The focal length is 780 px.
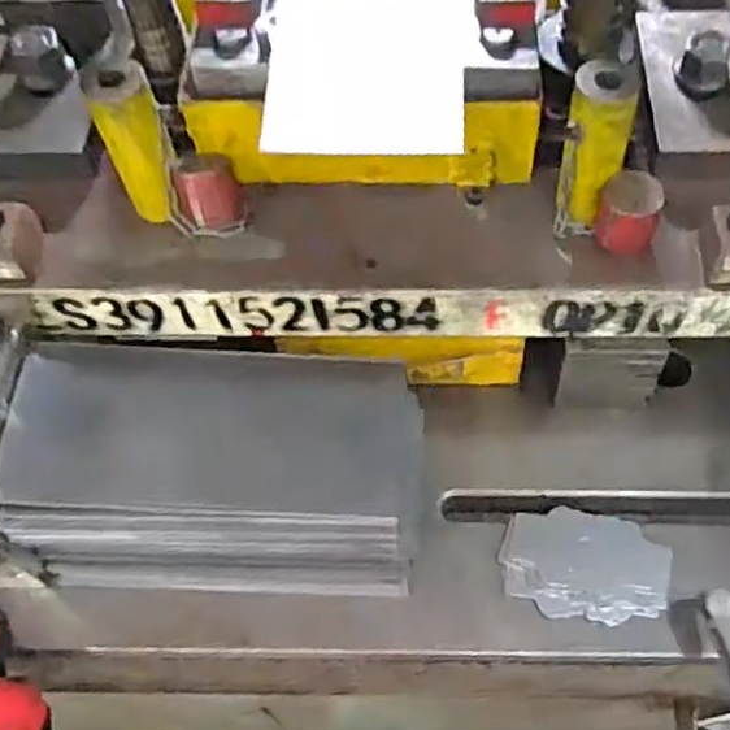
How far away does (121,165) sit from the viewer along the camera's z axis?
56.8 centimetres

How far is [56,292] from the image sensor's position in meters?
0.58

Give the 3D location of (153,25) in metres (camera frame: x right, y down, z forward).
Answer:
(-0.136, -0.218, 0.606)

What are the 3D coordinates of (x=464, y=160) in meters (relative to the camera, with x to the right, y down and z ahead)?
(0.076, -0.136, 0.585)

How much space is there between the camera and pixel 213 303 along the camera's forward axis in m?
0.57

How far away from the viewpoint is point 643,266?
0.54 m

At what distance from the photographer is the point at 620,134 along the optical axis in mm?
506

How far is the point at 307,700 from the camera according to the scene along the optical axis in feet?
3.41

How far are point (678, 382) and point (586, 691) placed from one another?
0.876 ft

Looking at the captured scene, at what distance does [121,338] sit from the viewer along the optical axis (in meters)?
0.61

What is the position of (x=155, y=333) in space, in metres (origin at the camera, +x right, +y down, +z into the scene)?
(-0.148, -0.014, 0.605)

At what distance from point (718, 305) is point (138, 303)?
1.323 ft

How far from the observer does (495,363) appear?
619mm

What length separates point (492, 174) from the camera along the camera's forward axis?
0.58 meters

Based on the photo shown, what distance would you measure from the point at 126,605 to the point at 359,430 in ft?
0.70

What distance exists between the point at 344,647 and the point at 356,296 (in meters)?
0.24
